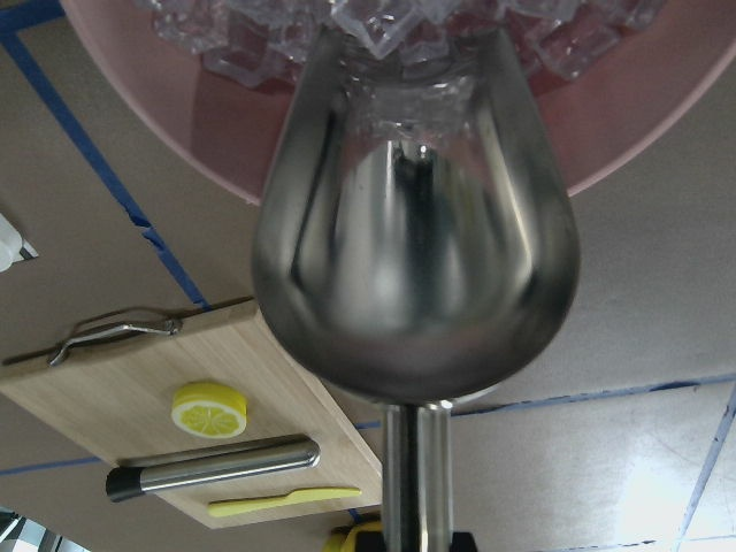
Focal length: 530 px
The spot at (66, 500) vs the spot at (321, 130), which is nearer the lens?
The spot at (321, 130)
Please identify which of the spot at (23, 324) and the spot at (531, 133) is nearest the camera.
The spot at (531, 133)
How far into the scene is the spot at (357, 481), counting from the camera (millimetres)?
551 mm
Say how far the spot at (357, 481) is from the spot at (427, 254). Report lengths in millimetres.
493 mm
